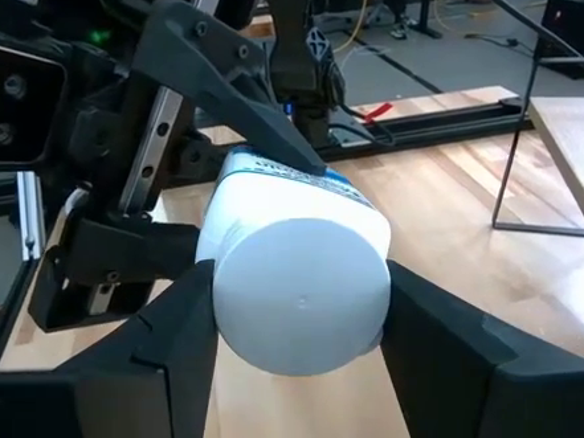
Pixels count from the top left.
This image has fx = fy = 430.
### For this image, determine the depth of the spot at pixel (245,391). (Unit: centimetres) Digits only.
34.6

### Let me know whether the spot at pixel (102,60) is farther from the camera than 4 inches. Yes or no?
yes

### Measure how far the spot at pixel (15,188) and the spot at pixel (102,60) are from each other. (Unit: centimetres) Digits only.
54.6

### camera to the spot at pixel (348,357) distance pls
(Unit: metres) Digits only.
0.098

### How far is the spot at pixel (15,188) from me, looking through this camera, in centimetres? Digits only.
58.9

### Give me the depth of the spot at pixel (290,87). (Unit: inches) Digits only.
21.2

